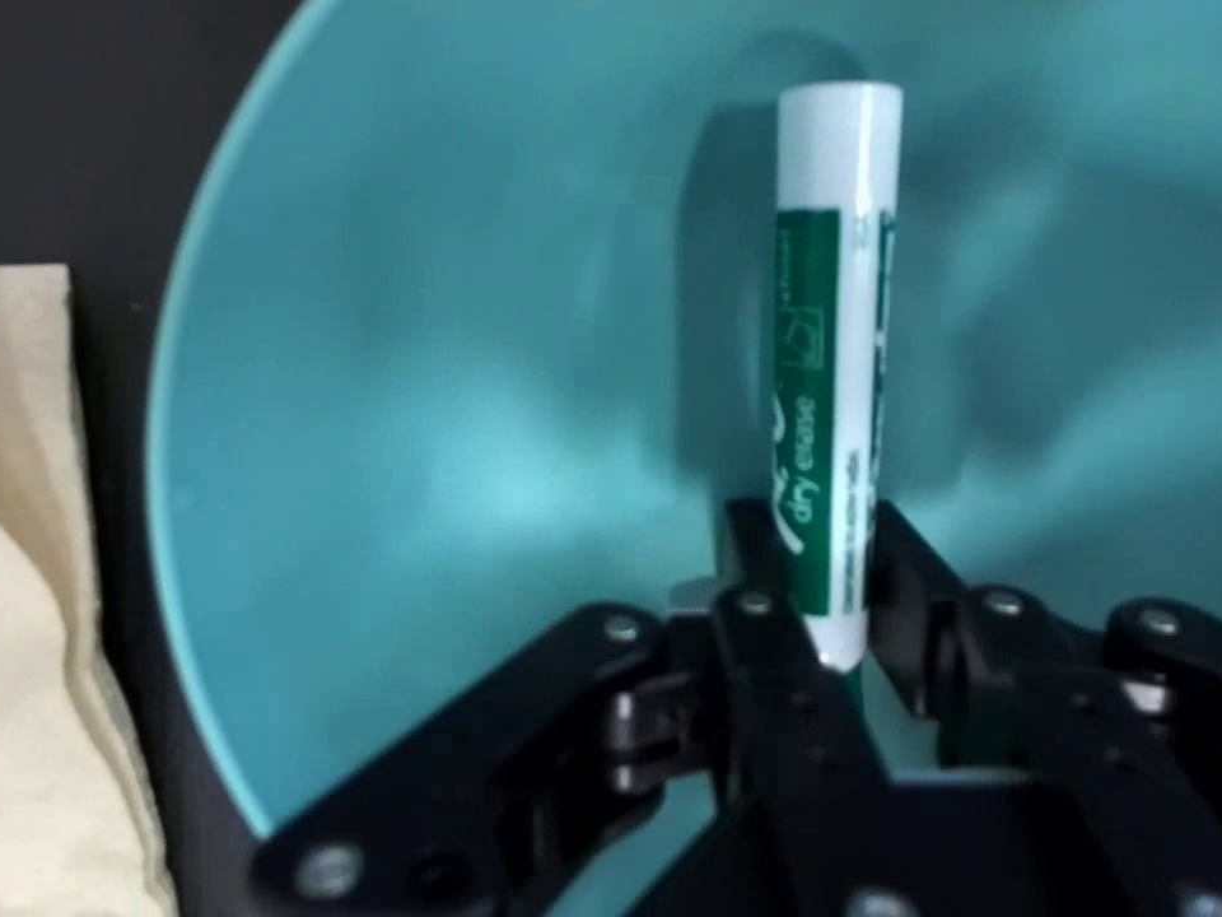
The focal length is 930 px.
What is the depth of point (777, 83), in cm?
14.8
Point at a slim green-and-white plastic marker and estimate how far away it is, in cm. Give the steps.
Pixel: (835, 116)
Endpoints: (774, 375), (881, 377)
Size in the image = sqrt((881 - 774)^2 + (377 - 375)^2) = 107 px
True size: about 1.6 cm
Depth = focal length * true size / size in the image = 930 * 1.6 / 107 = 13.9 cm
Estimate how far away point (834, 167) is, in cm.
13.3
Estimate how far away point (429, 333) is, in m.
0.150
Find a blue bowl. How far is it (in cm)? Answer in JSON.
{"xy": [457, 409], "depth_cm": 15.8}
